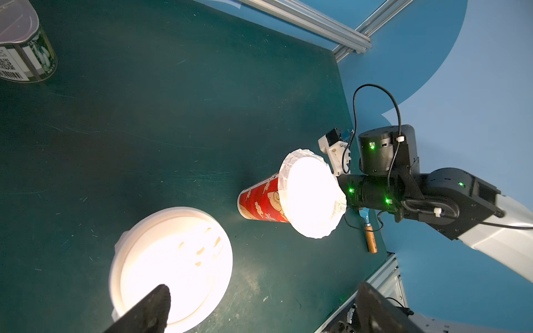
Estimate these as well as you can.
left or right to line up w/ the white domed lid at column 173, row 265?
left
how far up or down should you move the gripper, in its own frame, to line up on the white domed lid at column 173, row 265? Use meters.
0.029 down
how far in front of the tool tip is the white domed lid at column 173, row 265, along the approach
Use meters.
0.036
